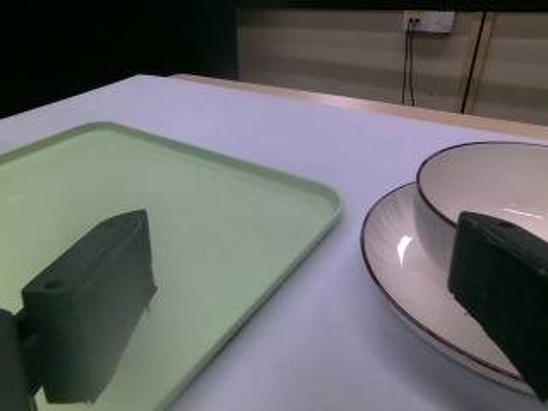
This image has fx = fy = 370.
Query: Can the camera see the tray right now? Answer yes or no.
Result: Yes.
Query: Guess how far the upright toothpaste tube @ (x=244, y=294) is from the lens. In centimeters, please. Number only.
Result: Not in frame.
